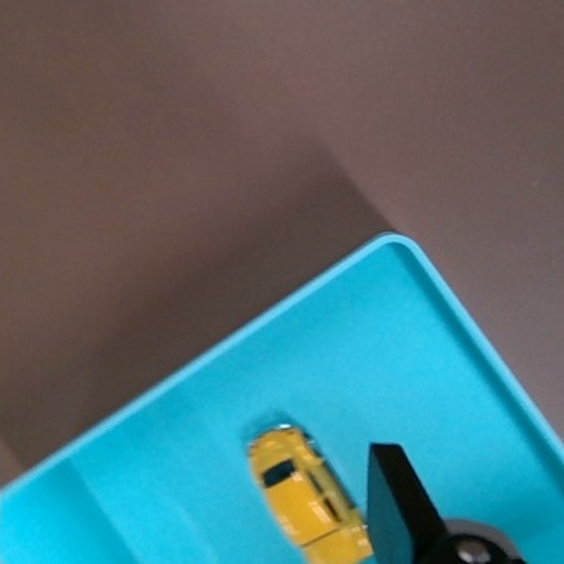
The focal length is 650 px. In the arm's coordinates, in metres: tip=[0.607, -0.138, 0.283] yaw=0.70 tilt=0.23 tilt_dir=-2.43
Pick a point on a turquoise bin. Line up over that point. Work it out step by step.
Turquoise bin: pixel (143, 522)
Spot straight below the gripper: (283, 298)
Gap right in the image ≈ -0.120 m
Gap up in the image ≈ -0.201 m
Image right, in the arm's axes = (cos(yaw), sin(yaw)) = (cos(0.70), sin(0.70)) = (0.765, 0.644)
Image up, in the arm's axes = (-sin(yaw), cos(yaw)) = (-0.644, 0.765)
Move = gap right · image right + gap up · image up = -0.120 · (0.765, 0.644) + (-0.201) · (-0.644, 0.765) = (0.038, -0.231) m
Goal = tip + move = (0.607, -0.138) + (0.038, -0.231) = (0.645, -0.369) m
Distance to move = √(0.038² + (-0.231)²) = 0.234 m
Lined up before moving (within 0.02 m)? 0.234 ≥ 0.02, so no
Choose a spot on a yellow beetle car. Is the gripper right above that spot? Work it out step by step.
Yellow beetle car: pixel (314, 509)
Spot straight below the gripper: (283, 298)
Gap right in the image ≈ 0.011 m
Gap up in the image ≈ -0.157 m
Image right, in the arm's axes = (cos(yaw), sin(yaw)) = (cos(0.70), sin(0.70)) = (0.765, 0.644)
Image up, in the arm's axes = (-sin(yaw), cos(yaw)) = (-0.644, 0.765)
Move = gap right · image right + gap up · image up = 0.011 · (0.765, 0.644) + (-0.157) · (-0.644, 0.765) = (0.110, -0.113) m
Goal = tip + move = (0.607, -0.138) + (0.110, -0.113) = (0.717, -0.251) m
Distance to move = √(0.110² + (-0.113)²) = 0.158 m
Lined up (within 0.02 m)? 0.158 ≥ 0.02, so no
